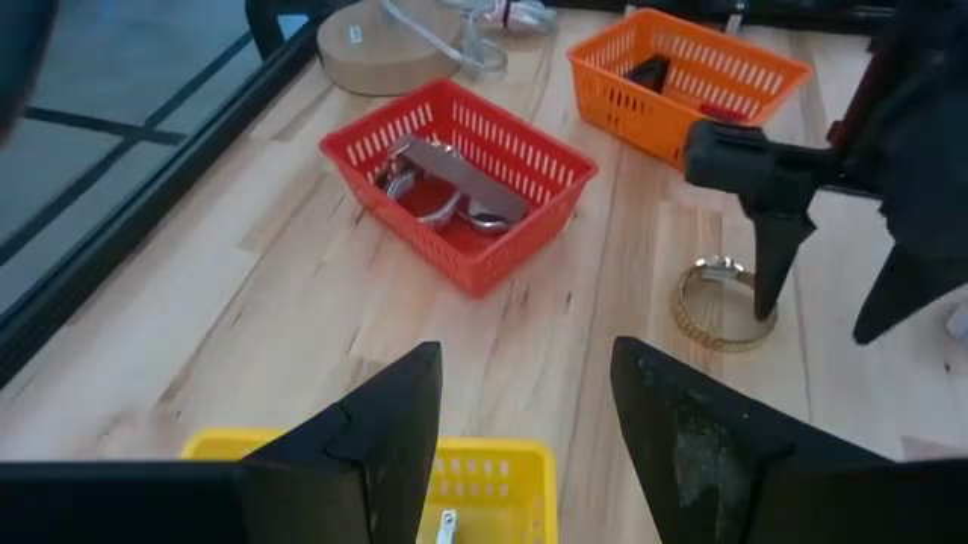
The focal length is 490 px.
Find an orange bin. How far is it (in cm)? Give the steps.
Pixel: (728, 76)
Opposite edges: (571, 51), (762, 123)
Apparent size = √((762 - 571)² + (123 - 51)²) = 204 px
Physical size ≈ 15.4 cm
Depth = focal length × physical size / apparent size = 490 × 15.4 / 204 = 37.0 cm
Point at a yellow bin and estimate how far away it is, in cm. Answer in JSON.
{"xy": [492, 476], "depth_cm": 21.7}
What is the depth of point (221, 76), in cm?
221.4
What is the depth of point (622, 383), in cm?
9.9
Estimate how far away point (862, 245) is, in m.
0.33
